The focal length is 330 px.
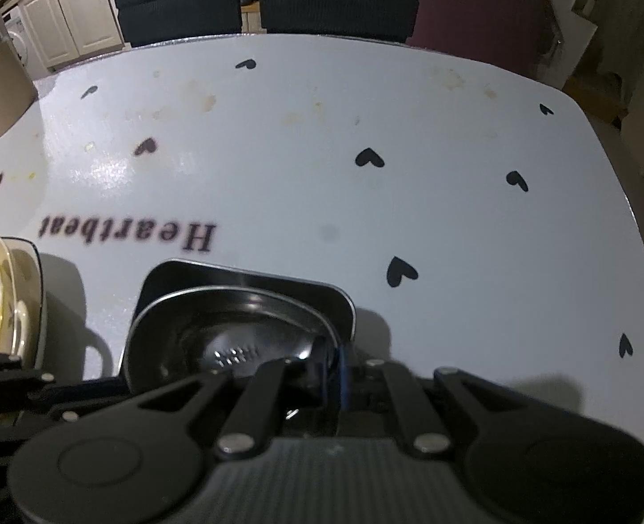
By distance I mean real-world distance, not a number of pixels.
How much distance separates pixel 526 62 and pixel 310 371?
2.133m

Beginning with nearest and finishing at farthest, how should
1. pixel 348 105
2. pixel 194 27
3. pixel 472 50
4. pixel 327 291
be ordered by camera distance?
pixel 327 291, pixel 348 105, pixel 194 27, pixel 472 50

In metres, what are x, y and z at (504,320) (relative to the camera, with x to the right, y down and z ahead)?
(0.137, 0.044, 0.219)

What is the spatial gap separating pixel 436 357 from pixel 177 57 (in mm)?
476

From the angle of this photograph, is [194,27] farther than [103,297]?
Yes

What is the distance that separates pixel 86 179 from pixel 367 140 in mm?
284

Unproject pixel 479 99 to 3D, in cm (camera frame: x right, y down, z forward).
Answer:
(19.1, -20.3, 33.7)

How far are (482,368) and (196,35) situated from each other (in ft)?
3.060

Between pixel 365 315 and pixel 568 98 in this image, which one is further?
pixel 568 98

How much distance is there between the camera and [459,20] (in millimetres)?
1202

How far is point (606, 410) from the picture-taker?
183 mm

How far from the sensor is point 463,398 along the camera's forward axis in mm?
68

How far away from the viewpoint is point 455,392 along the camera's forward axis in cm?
7.2

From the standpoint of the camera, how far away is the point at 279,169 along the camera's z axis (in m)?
0.271

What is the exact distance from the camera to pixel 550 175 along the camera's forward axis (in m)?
0.290

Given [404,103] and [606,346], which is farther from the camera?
[404,103]

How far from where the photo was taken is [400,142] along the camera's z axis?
292 mm

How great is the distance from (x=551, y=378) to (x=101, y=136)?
0.498 meters

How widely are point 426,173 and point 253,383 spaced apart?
249mm

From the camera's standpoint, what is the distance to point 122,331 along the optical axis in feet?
0.668

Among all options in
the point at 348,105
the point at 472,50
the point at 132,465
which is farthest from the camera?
the point at 472,50

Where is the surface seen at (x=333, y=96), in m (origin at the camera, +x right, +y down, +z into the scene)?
(0.010, -0.176, 0.320)

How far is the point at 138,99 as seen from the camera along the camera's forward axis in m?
0.322
